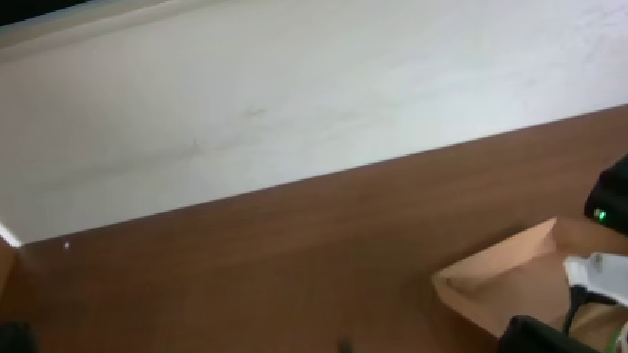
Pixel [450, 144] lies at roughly 87.4 centimeters from the camera.
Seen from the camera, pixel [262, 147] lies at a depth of 81.1 centimeters.
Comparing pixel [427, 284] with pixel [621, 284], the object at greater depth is pixel [427, 284].
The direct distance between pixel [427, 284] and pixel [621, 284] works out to 27.3 centimeters.
